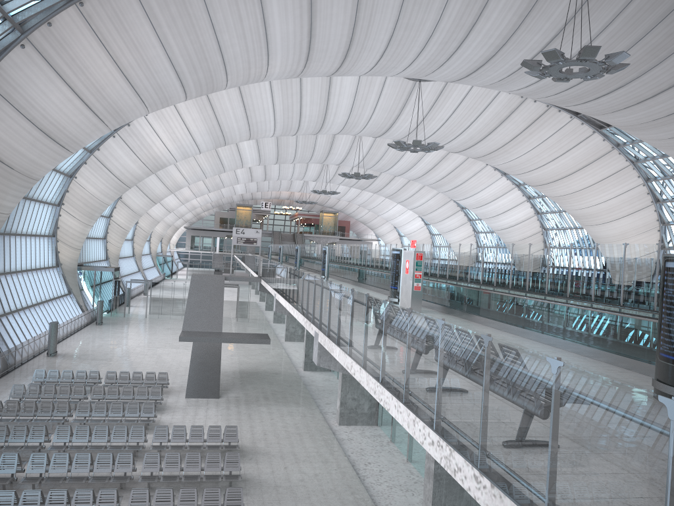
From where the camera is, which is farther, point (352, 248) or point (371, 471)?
point (352, 248)

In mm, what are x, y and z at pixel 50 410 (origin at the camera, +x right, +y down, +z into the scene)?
(-9759, 5367, 19873)

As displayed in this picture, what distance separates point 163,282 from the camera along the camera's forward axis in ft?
171

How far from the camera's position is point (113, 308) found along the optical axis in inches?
1926

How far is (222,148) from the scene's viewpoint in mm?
60052

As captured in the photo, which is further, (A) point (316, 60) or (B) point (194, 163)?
(B) point (194, 163)

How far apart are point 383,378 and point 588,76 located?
20343 millimetres

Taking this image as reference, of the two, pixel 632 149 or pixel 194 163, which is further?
pixel 194 163

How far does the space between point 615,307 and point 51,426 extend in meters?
18.2

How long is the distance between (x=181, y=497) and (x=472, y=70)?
86.4ft

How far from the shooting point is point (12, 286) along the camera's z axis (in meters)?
33.5

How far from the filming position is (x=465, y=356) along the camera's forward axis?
16.3 ft

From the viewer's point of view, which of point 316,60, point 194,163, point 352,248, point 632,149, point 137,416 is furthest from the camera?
point 194,163

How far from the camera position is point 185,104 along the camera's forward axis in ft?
132

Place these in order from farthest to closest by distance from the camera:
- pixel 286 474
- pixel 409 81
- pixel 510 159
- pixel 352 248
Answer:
pixel 510 159 > pixel 409 81 > pixel 352 248 > pixel 286 474

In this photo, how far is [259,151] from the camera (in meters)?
62.0

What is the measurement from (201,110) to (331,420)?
1040 inches

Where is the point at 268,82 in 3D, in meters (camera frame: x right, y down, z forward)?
(-4.74, -11.89, 40.63)

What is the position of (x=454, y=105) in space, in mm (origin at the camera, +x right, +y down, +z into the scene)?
(8953, -11261, 44481)

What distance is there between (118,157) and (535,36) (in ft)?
95.0

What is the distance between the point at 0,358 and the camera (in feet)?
87.3

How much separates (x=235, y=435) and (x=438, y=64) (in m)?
22.0

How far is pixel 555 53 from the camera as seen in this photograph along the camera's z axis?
69.8 ft
